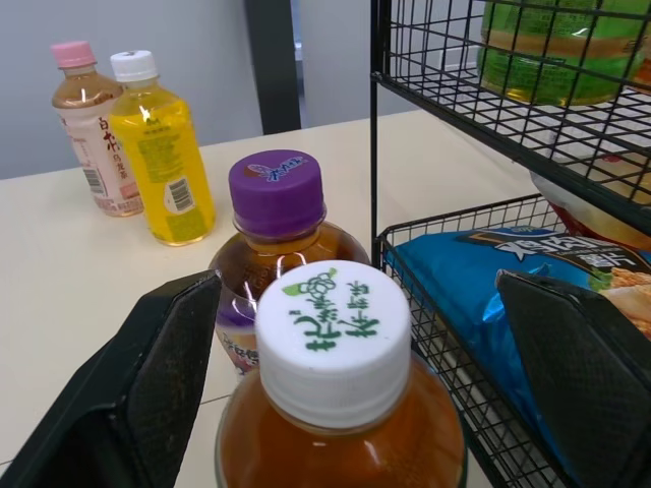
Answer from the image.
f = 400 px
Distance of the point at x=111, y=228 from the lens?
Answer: I'd say 0.39 m.
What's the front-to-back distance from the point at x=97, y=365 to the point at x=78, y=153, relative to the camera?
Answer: 0.30 m more distance.
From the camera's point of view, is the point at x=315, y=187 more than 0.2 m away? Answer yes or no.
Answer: no
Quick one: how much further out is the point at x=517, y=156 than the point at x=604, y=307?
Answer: Roughly 0.06 m farther from the camera.
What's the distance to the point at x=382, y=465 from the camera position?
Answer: Around 0.07 m.
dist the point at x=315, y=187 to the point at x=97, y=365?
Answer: I'd say 0.08 m.
